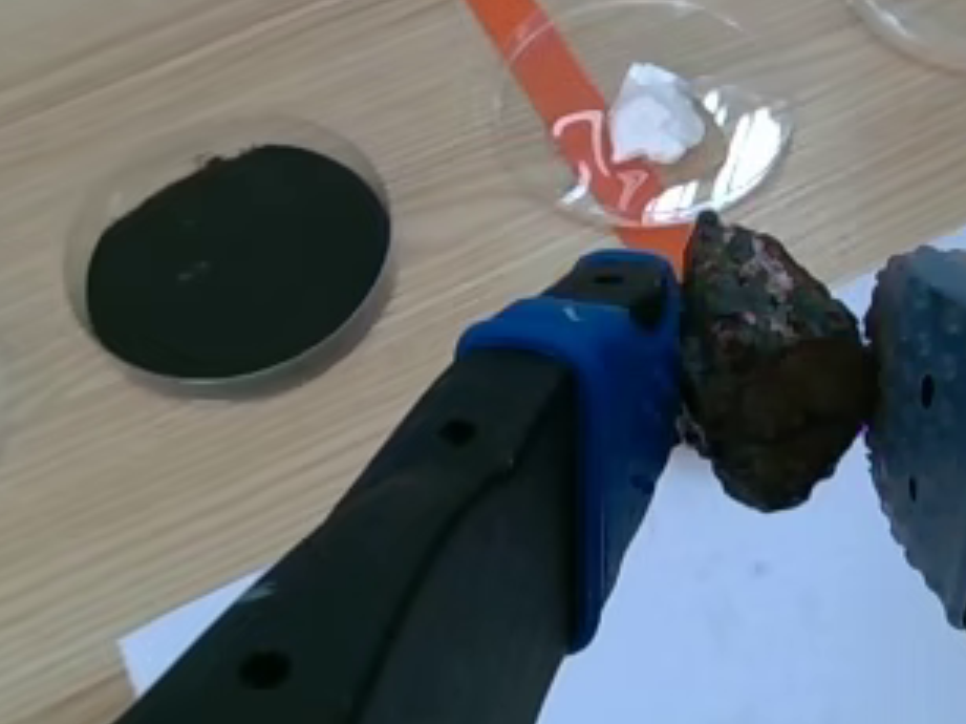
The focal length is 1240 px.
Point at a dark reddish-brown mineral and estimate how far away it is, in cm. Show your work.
Location: (775, 363)
Endpoints: (777, 240), (777, 508)
Apparent size = 508 − 240 = 268 px
Real size ≈ 3.1 cm
Distance from the camera = focal length × real size / apparent size = 1240 × 3.1 / 268 = 14.3 cm
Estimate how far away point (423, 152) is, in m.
0.37
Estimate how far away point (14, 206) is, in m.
0.36
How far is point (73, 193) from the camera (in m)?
0.36
